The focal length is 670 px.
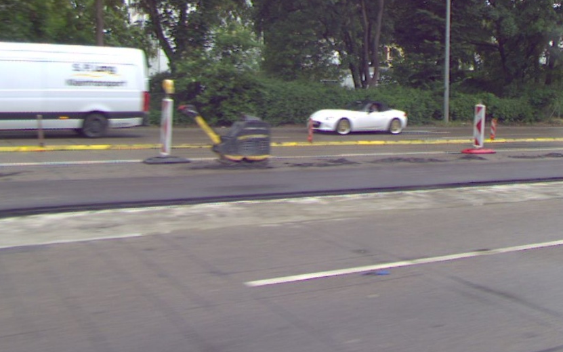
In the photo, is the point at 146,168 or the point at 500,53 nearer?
the point at 146,168

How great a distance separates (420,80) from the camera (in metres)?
31.9

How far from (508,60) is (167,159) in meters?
25.0

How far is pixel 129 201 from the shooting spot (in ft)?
29.8

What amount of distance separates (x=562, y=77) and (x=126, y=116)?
3074 cm

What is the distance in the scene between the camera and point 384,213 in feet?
27.1

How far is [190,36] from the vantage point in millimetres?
25877

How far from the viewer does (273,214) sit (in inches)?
335

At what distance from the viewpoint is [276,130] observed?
2171 cm

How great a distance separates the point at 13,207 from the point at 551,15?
29314 mm

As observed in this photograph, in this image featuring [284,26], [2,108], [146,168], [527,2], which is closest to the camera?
[146,168]

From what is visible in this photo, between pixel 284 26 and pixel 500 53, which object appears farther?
pixel 500 53

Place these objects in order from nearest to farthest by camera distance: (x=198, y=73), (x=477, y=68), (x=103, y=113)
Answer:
(x=103, y=113) → (x=198, y=73) → (x=477, y=68)

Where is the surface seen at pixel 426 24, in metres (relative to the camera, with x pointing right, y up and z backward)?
(7.29, 7.30, -32.55)

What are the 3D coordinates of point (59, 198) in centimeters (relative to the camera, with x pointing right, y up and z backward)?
(-286, -26, -885)

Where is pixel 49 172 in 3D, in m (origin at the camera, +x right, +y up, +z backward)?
(-3.70, 0.06, -10.91)

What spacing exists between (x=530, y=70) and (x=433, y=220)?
3221 cm

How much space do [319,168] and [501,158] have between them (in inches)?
180

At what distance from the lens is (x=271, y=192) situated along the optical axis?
9.94 meters

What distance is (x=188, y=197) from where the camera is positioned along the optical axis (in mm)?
9348

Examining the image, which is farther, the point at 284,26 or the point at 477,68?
the point at 477,68

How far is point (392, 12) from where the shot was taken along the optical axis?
32272mm

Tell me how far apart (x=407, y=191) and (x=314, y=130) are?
1222 centimetres
